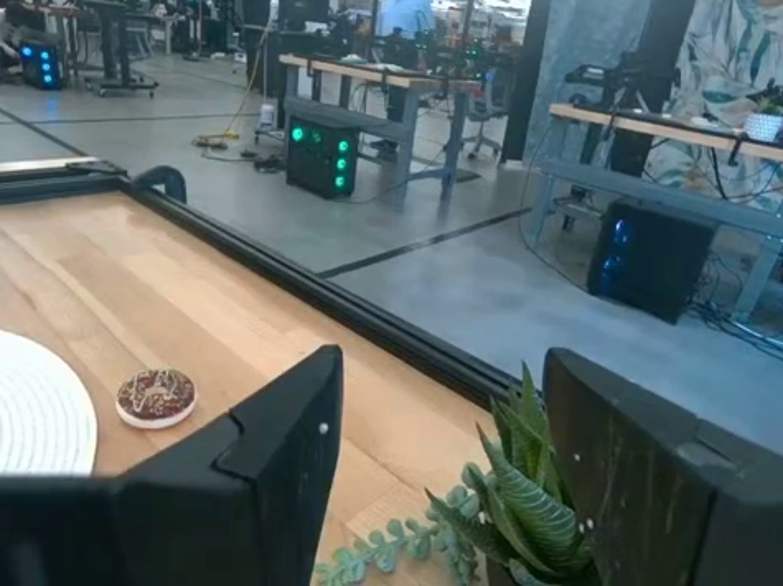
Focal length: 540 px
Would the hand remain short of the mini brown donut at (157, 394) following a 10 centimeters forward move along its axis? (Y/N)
Y
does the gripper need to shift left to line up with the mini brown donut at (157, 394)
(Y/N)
Y
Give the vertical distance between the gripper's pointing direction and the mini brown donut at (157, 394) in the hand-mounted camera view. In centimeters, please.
down by 13.3
